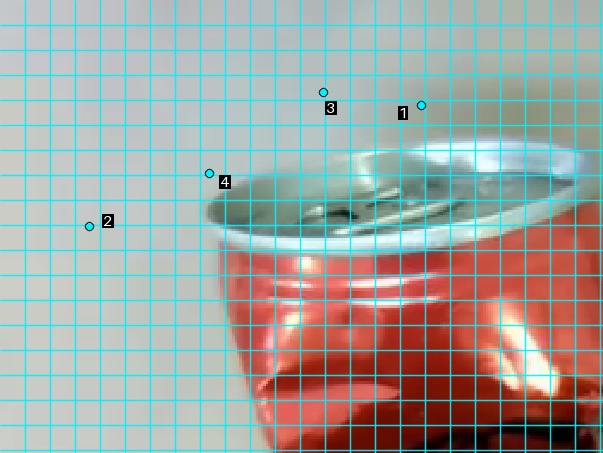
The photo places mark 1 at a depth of 214 millimeters.
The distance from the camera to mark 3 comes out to 219 millimeters.
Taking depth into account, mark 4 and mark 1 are 60 millimeters apart.
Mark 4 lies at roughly 229 millimeters from the camera.
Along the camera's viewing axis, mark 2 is 240 millimeters out.
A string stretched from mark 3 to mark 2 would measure 79 millimeters.
